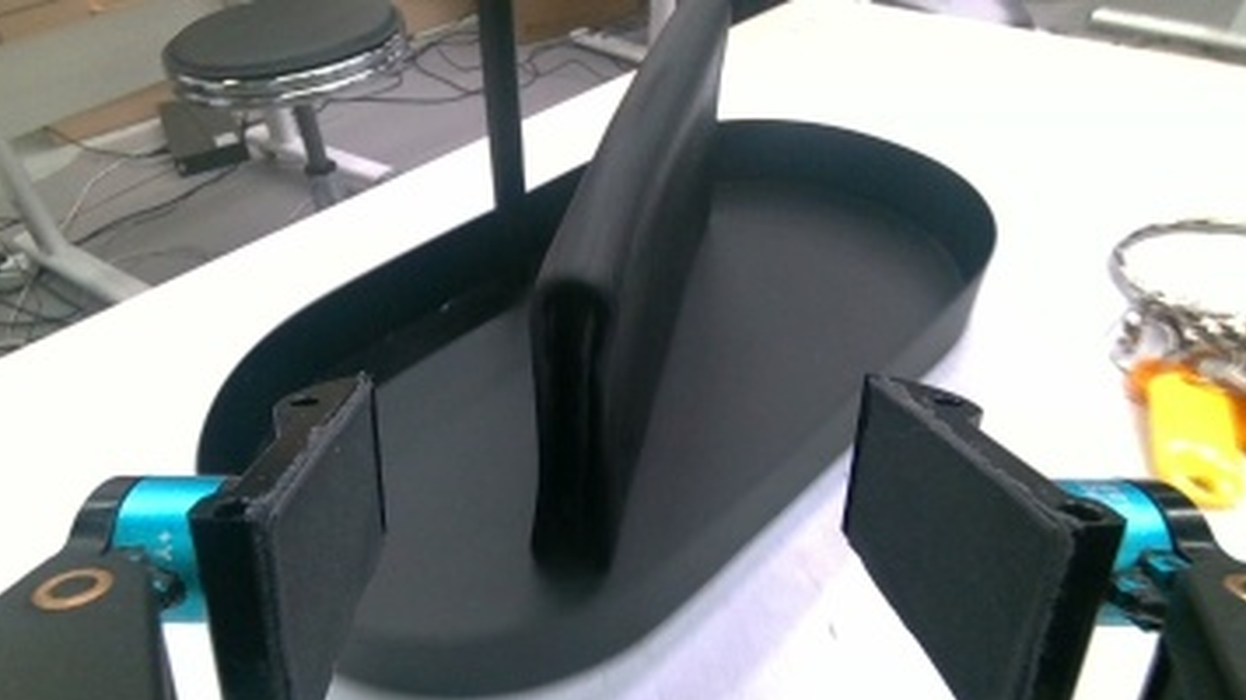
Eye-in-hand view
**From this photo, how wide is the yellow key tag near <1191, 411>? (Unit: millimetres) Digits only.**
23

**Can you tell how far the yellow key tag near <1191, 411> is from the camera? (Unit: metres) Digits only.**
0.221

